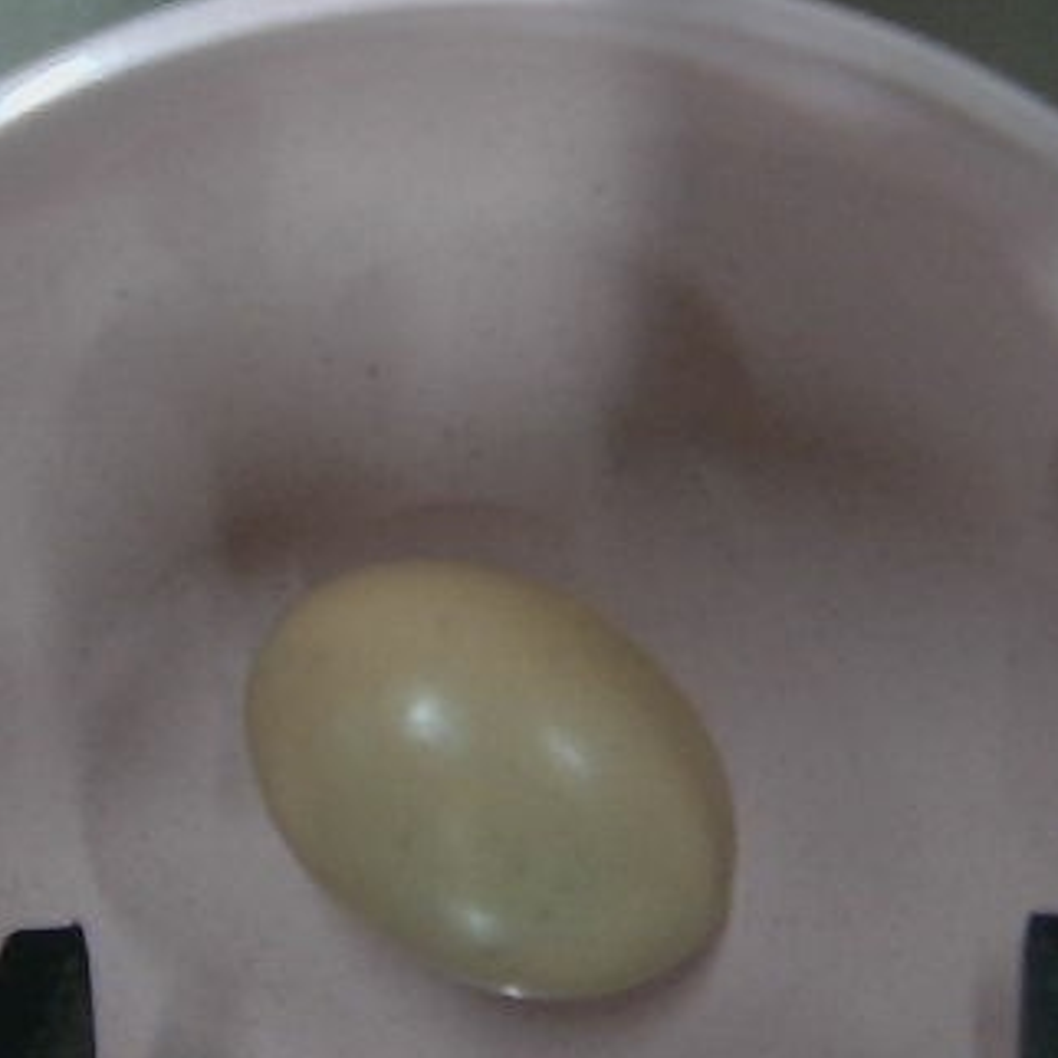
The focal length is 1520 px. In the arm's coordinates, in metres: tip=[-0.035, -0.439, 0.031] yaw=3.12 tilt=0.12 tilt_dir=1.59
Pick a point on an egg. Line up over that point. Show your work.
Egg: pixel (487, 770)
Spot straight below the gripper: (544, 962)
Error right in the image ≈ -0.005 m
Error up in the image ≈ 0.021 m
Image right, in the arm's axes = (cos(yaw), sin(yaw)) = (cos(3.12), sin(3.12)) = (-1.000, 0.022)
Image up, in the arm's axes = (-sin(yaw), cos(yaw)) = (-0.022, -1.000)
Move = error right × image right + error up × image up = -0.005 × (-1.000, 0.022) + 0.021 × (-0.022, -1.000) = (0.005, -0.021) m
Goal = tip + move = (-0.035, -0.439) + (0.005, -0.021) = (-0.030, -0.460) m
Length of the move = √(0.005² + (-0.021)²) = 0.022 m
Lined up before moving (within 0.02 m)? 0.022 ≥ 0.02, so no
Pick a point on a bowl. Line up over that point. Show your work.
Bowl: pixel (668, 294)
Spot straight below the gripper: (544, 962)
Error right in the image ≈ 0.017 m
Error up in the image ≈ 0.066 m
Image right, in the arm's axes = (cos(yaw), sin(yaw)) = (cos(3.12), sin(3.12)) = (-1.000, 0.022)
Image up, in the arm's axes = (-sin(yaw), cos(yaw)) = (-0.022, -1.000)
Move = error right × image right + error up × image up = 0.017 × (-1.000, 0.022) + 0.066 × (-0.022, -1.000) = (-0.018, -0.066) m
Goal = tip + move = (-0.035, -0.439) + (-0.018, -0.066) = (-0.053, -0.505) m
Length of the move = √((-0.018)² + (-0.066)²) = 0.068 m
Lined up before moving (within 0.02 m)? 0.068 ≥ 0.02, so no
